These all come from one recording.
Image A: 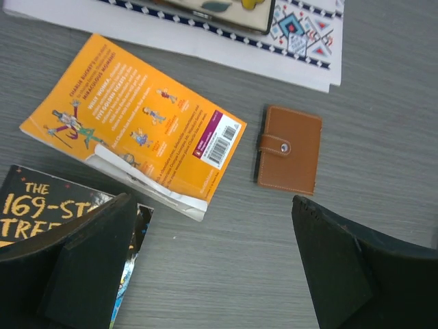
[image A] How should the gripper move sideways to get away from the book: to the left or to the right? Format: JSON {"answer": "right"}
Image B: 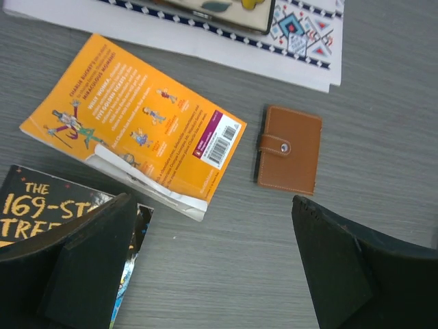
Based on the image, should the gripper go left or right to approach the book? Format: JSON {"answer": "left"}
